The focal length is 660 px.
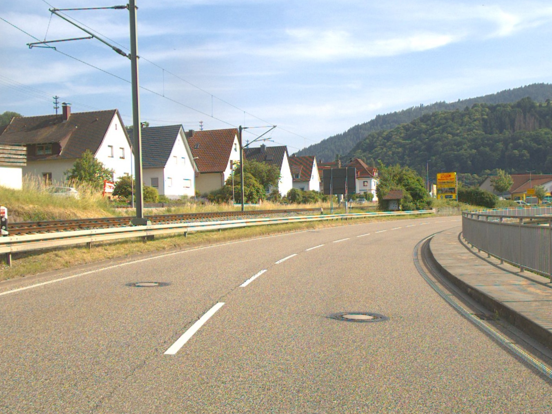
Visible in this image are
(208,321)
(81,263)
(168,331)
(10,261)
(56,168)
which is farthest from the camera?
(56,168)

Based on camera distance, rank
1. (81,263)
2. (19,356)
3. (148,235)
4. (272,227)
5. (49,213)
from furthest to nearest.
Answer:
(272,227) → (49,213) → (148,235) → (81,263) → (19,356)

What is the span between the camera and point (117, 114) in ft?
236

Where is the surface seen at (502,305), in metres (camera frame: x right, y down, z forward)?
(3.45, 1.43, 9.89)

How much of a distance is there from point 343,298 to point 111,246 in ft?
31.6

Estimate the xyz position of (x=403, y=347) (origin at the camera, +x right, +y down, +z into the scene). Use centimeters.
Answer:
(144, 151, 737)

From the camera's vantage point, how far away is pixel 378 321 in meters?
8.96

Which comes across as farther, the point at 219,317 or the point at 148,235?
the point at 148,235

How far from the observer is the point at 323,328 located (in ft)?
28.0

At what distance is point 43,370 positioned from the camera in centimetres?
606

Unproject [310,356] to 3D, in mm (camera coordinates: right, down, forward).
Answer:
(356, 1477, 6828)

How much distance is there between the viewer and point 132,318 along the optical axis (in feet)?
29.2

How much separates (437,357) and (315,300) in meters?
4.28

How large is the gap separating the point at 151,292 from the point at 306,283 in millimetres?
3460

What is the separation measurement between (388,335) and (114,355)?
327cm

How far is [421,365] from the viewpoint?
649 cm

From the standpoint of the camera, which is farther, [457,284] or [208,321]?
[457,284]

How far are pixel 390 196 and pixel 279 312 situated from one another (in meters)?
62.8

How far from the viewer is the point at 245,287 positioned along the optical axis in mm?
12600

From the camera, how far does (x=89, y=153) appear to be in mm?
64444

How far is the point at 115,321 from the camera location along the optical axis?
340 inches

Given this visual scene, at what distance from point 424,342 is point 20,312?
542cm

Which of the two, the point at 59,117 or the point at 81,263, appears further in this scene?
the point at 59,117
